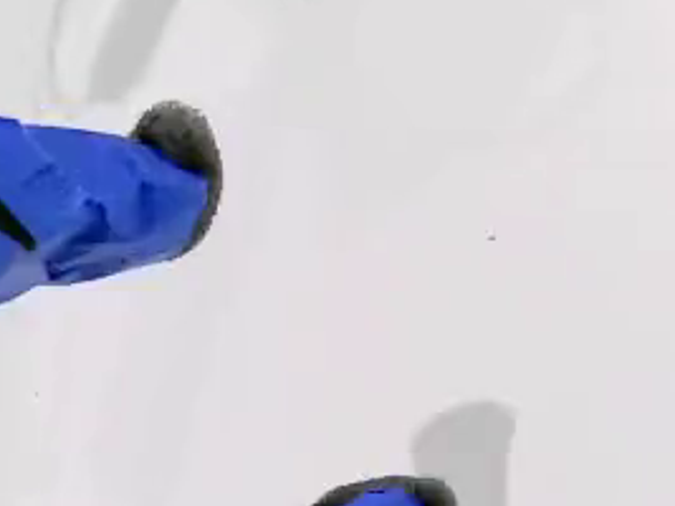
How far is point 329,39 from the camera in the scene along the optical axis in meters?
0.215

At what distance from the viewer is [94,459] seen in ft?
0.744

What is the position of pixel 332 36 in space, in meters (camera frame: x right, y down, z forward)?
(-0.001, -0.039, 0.214)

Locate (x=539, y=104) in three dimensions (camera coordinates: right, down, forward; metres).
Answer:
(0.029, -0.021, 0.165)

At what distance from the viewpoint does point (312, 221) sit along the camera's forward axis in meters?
0.199

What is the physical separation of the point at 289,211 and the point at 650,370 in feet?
0.289

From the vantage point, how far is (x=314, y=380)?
183 millimetres

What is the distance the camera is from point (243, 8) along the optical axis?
0.245 metres

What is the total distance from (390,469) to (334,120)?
69mm

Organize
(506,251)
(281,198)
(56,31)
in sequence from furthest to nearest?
(56,31), (281,198), (506,251)

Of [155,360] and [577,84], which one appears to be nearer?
[577,84]

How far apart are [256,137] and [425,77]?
0.150 feet

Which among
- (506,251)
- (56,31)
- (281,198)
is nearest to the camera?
(506,251)

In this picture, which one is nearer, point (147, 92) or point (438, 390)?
point (438, 390)

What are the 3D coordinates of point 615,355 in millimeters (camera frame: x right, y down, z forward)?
(34, 12, 138)

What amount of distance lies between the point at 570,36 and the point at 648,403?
0.059 meters

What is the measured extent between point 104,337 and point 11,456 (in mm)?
37

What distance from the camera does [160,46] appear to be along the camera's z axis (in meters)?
0.268

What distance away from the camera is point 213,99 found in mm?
241

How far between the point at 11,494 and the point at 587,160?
152mm

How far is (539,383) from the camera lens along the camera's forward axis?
5.75 inches

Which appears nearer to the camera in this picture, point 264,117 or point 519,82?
point 519,82

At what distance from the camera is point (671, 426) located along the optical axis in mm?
128
